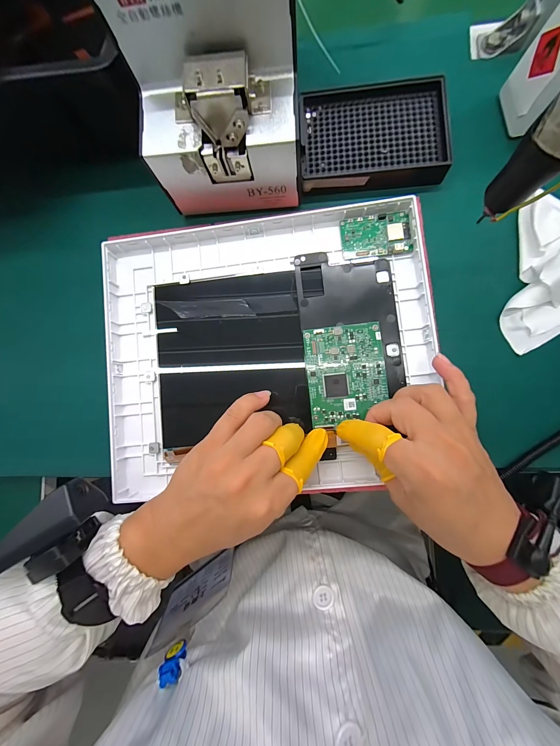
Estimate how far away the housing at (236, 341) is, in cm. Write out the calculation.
Edges: (107, 373), (436, 326)
Actual size ≈ 32.0 cm
Size in pixels = √((436 − 107)² + (373 − 326)²) = 332 px
Focal length ≈ 280 px
Distance from the camera = focal length × actual size ÷ size in pixels = 280 × 32.0 ÷ 332 = 27.0 cm
